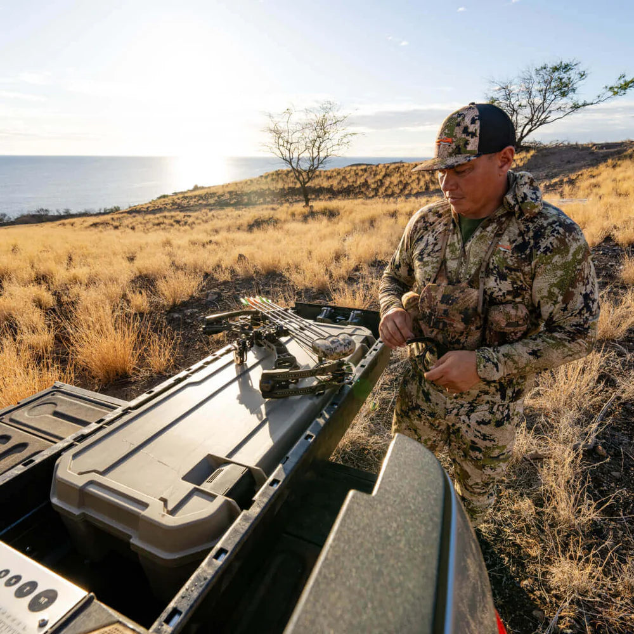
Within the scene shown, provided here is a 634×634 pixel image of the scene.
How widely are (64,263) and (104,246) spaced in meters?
3.37

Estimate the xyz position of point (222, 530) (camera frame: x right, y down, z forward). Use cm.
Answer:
(-35, 79, 141)

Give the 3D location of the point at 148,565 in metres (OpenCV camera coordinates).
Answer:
(-0.62, 0.92, 1.40)

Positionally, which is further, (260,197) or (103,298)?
(260,197)

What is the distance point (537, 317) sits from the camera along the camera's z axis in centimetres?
192

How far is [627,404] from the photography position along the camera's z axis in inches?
140

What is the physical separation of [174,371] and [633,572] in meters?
4.49

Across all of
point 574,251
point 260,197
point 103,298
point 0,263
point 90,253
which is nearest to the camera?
point 574,251

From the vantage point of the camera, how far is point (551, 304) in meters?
1.74

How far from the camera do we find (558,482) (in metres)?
2.69

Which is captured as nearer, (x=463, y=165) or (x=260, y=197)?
(x=463, y=165)

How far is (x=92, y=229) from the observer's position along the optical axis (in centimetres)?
2322

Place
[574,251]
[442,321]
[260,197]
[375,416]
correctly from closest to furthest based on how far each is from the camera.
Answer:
[574,251], [442,321], [375,416], [260,197]

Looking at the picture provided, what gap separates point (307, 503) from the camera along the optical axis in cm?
166

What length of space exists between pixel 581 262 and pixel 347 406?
1298 mm

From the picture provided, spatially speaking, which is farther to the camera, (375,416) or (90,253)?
(90,253)

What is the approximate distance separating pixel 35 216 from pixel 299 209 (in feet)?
102

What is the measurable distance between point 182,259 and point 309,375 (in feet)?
27.4

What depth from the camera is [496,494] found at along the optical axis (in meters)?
2.81

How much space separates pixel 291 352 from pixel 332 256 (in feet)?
21.1

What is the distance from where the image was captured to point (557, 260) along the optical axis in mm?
1683

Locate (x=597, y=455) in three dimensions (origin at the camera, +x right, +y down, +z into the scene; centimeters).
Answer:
(225, 111, 305)

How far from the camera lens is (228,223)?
18422mm
